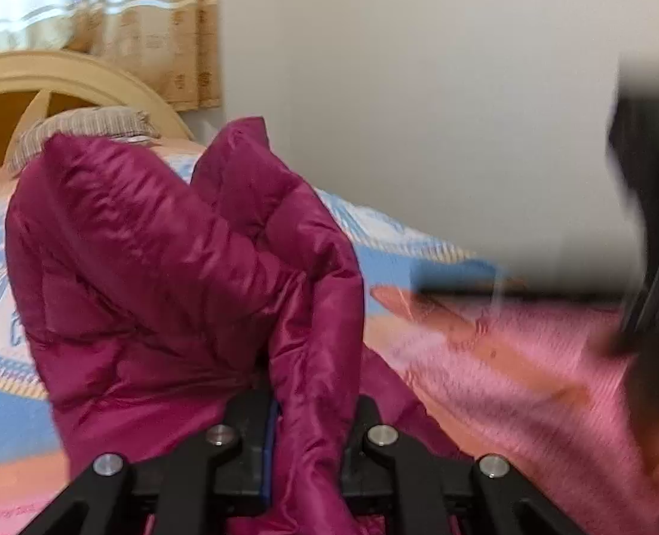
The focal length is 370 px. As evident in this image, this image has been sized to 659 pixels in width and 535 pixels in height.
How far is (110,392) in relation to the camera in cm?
11.9

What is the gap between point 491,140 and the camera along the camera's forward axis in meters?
1.19

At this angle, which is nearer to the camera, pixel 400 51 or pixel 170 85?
pixel 400 51

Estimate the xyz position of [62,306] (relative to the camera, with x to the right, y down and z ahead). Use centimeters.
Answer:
(-10.7, 1.5, 11.9)

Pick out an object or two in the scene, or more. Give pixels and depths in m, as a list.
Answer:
- magenta puffer jacket [169,270]: 0.109 m

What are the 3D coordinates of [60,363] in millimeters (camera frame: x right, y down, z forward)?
(-109, 39, 116)

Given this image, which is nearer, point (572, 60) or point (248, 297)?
point (248, 297)

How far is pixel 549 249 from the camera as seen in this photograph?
115.5 cm

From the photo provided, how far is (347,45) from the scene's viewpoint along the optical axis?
4.865 feet

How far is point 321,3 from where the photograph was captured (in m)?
1.47

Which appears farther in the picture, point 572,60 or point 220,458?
point 572,60

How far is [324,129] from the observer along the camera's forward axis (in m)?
1.83

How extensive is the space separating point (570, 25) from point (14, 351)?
1.47 meters

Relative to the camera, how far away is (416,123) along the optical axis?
141.5 centimetres

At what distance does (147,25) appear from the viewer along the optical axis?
1.30 metres

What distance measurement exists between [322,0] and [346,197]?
1043 mm

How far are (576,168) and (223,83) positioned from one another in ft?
5.54

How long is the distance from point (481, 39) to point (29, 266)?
1.39 m
